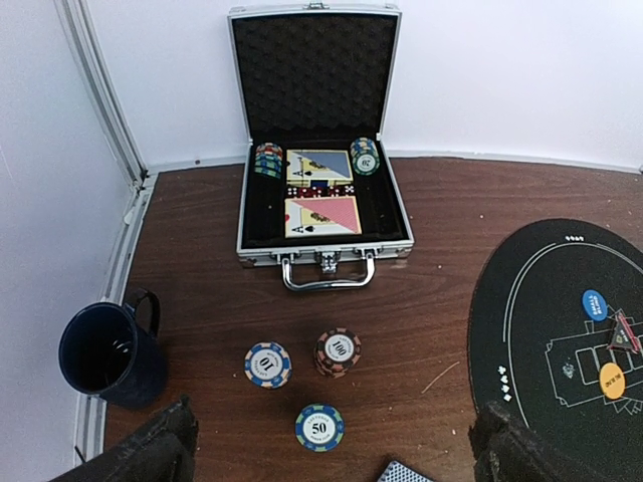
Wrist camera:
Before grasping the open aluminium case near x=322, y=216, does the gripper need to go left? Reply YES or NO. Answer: YES
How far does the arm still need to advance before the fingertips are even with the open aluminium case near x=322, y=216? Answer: 33.4 cm forward.
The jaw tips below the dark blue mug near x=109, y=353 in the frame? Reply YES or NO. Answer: YES.
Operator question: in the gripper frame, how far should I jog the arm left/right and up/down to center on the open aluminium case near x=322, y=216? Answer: Move the gripper 1.4 cm left and 4.6 cm down.
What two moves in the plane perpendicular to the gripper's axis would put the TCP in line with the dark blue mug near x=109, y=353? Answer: The alignment correction needed for the dark blue mug near x=109, y=353 in the gripper's frame is 24.4 cm left and 14.1 cm down.
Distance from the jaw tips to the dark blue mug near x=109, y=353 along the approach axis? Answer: About 16.4 cm along the axis.
